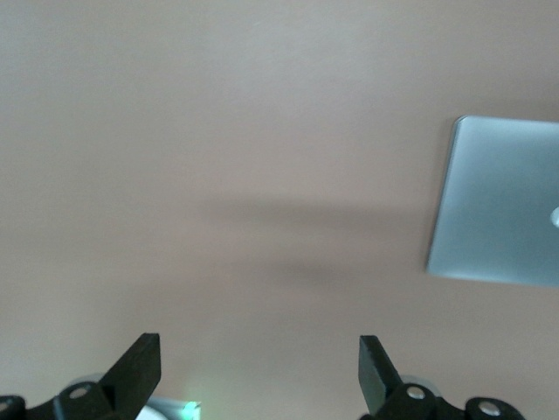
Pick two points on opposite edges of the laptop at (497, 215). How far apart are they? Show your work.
Actual size ≈ 21.2 cm
Edges: (492, 281), (505, 119)
Size in pixels = sqrt((505 - 492)^2 + (281 - 119)^2) = 163 px
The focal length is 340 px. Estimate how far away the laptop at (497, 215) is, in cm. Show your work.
Depth = focal length * actual size / size in pixels = 340 * 21.2 / 163 = 44.2 cm
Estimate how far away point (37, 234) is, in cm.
48.7
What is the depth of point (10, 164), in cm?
46.1
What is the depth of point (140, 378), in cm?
12.8
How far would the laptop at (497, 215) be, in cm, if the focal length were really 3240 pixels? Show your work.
Depth = focal length * actual size / size in pixels = 3240 * 21.2 / 163 = 421.4 cm
